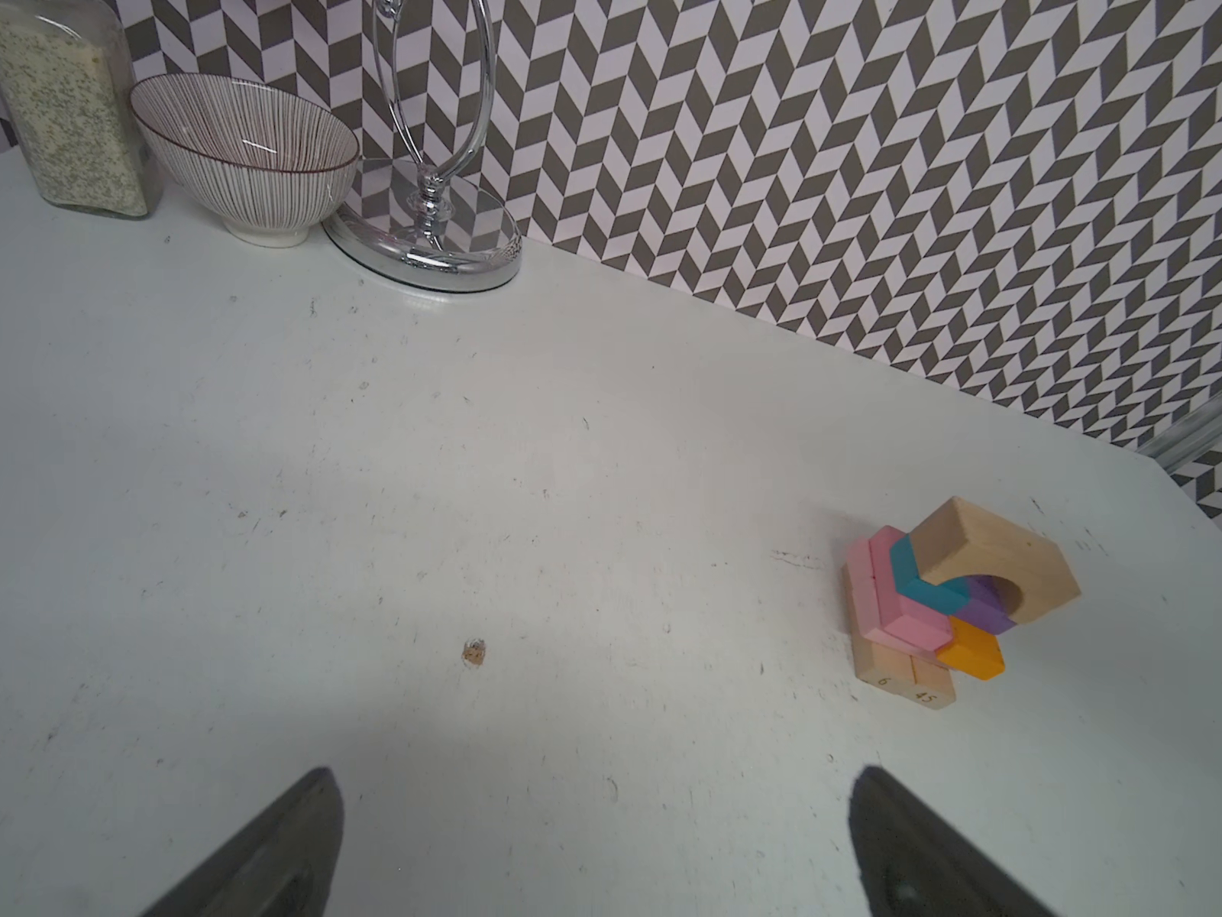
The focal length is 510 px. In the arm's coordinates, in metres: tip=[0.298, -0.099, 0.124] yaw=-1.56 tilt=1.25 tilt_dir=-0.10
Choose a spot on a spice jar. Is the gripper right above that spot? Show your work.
Spice jar: pixel (57, 55)
Spot straight below the gripper: (479, 896)
Gap right in the picture ≈ -0.257 m
Gap up in the picture ≈ 0.294 m
Picture right, in the arm's axes = (cos(yaw), sin(yaw)) = (cos(-1.56), sin(-1.56)) = (0.011, -1.000)
Picture up, in the arm's axes = (-sin(yaw), cos(yaw)) = (1.000, 0.011)
Move = gap right × picture right + gap up × picture up = -0.257 × (0.011, -1.000) + 0.294 × (1.000, 0.011) = (0.291, 0.260) m
Target = tip + move = (0.298, -0.099) + (0.291, 0.260) = (0.589, 0.161) m
Length of the move = √(0.291² + 0.260²) = 0.390 m
Lined up (within 0.02 m)? 0.390 ≥ 0.02, so no
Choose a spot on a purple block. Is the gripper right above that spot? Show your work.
Purple block: pixel (984, 613)
Spot straight below the gripper: (479, 896)
Gap right in the picture ≈ 0.229 m
Gap up in the picture ≈ 0.109 m
Picture right, in the arm's axes = (cos(yaw), sin(yaw)) = (cos(-1.56), sin(-1.56)) = (0.011, -1.000)
Picture up, in the arm's axes = (-sin(yaw), cos(yaw)) = (1.000, 0.011)
Move = gap right × picture right + gap up × picture up = 0.229 × (0.011, -1.000) + 0.109 × (1.000, 0.011) = (0.112, -0.228) m
Target = tip + move = (0.298, -0.099) + (0.112, -0.228) = (0.410, -0.327) m
Length of the move = √(0.112² + (-0.228)²) = 0.254 m
Lined up (within 0.02 m)? 0.254 ≥ 0.02, so no
